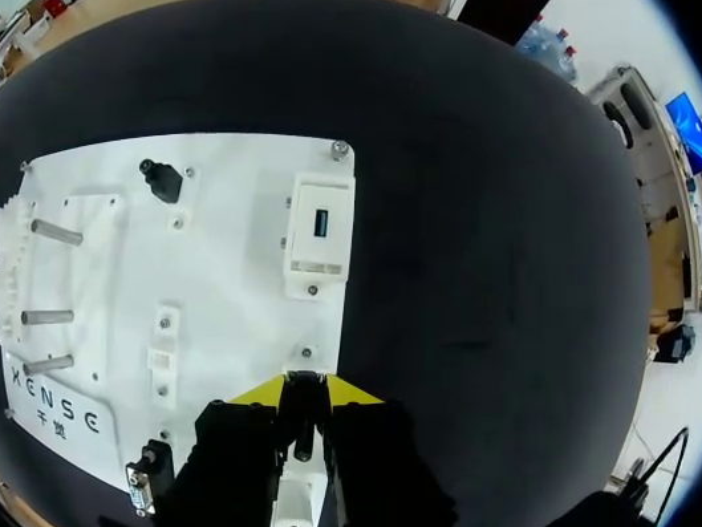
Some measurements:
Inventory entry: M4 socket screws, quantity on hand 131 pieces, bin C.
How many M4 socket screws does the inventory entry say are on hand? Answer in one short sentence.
The entry lists 131 pieces on hand.

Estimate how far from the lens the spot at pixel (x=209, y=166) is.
Roughly 13.6 centimeters.

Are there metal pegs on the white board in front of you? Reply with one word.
Yes

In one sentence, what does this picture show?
A gripper reaches over a white board fitted with connectors and metal pegs, which lies on a dark tabletop.

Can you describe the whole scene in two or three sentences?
Your gripper, black with yellow parts, is at the bottom of a wide-angle view over a dark table. A white board on the left of the table holds metal pegs, dark connectors, a raised white block with a port, and a label reading XENSE. Beyond the table are a pale floor, some bottles, and another table with a blue screen near it.

